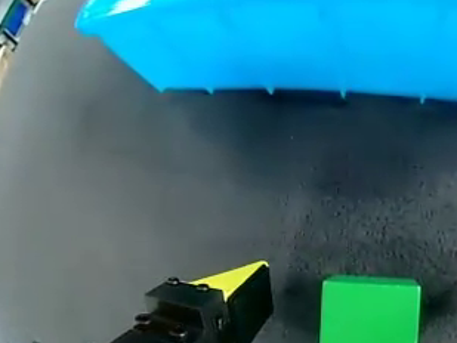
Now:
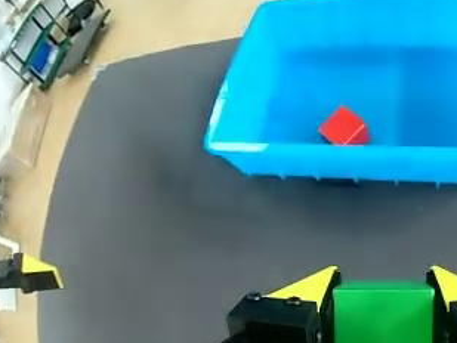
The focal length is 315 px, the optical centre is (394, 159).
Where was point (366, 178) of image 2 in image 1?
[362, 89]
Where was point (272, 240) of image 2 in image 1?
[183, 208]
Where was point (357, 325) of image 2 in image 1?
moved
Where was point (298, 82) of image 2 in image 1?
out of view
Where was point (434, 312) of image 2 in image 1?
on the gripper
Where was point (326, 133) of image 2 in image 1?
out of view
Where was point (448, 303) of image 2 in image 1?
on the gripper
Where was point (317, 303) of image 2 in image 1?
on the gripper
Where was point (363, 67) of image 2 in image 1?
out of view
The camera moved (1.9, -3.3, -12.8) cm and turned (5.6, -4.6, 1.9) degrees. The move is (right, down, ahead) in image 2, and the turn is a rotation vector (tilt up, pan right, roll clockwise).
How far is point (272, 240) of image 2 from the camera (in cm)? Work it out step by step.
In image 1: (183, 208)
Lens distortion: too large to triangulate
Depth ≈ 25.4 cm
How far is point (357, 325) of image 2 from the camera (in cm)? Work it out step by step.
In image 1: it moved, so can't triangulate
Depth ≈ 8.9 cm
